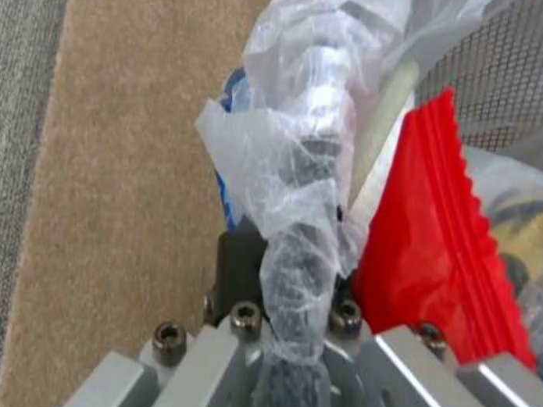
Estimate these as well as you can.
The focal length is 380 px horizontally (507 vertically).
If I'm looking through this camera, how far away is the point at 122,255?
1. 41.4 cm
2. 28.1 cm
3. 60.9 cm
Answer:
1
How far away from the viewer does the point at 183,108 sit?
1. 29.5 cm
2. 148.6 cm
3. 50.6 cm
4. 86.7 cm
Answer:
3
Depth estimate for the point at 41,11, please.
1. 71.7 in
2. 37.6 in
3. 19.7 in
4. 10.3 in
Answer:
3
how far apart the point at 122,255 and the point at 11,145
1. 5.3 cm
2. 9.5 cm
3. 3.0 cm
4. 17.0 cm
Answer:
4
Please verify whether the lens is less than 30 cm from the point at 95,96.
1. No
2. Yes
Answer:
1
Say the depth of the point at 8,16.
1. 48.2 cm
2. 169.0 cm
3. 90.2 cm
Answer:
1
